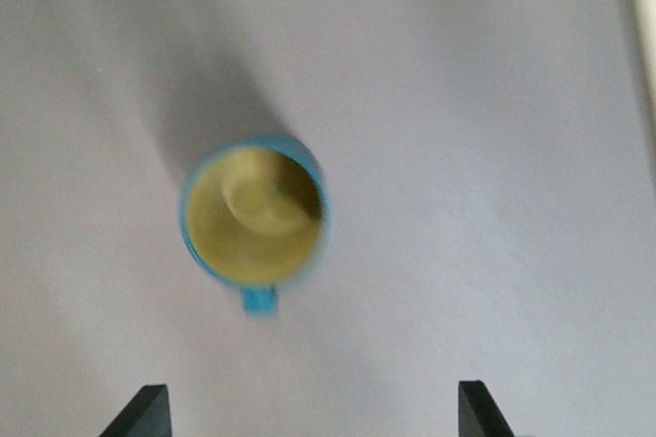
Query: Find the gripper-frame vertical offset from the pointing axis to the cup. A rough figure will do. Reply in plain English.
Result: 4 cm up in the tool frame.
Query: What is the projected distance from the fingertips to the cup along the approach direction? A rough figure will do. Reply in plain English.
Result: Estimated 20 cm.
Query: Is the cup positioned to the left or right of the gripper in this frame? Reply in plain English.
Result: I'd say left.
